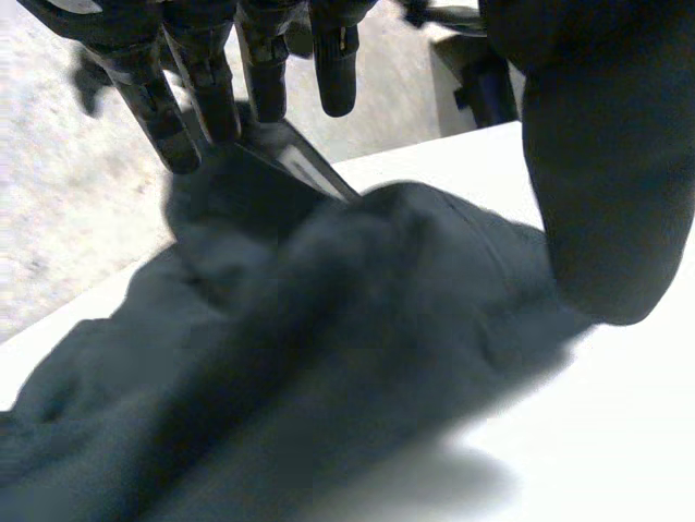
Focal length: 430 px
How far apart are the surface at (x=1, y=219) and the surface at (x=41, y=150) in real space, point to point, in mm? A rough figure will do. 118 millimetres
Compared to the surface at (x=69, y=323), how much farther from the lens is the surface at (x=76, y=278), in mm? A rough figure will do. 119 millimetres
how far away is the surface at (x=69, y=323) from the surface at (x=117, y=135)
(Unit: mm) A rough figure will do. 341 millimetres
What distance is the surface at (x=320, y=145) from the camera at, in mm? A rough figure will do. 1091 millimetres
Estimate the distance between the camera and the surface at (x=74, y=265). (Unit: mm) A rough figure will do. 667 millimetres
